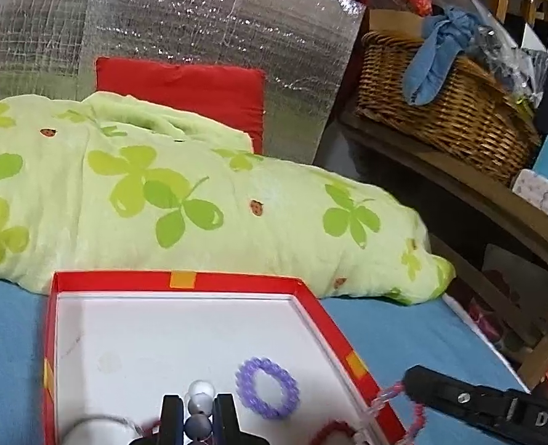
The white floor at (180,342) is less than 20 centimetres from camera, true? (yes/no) no
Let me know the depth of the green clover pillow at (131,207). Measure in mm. Somewhere near 361 millimetres.
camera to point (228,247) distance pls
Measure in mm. 406 millimetres from the camera.
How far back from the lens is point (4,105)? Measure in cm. Depth: 37.7 centimetres.
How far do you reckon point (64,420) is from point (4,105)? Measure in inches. Best guess: 15.6 inches.
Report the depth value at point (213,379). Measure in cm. 28.0 centimetres.
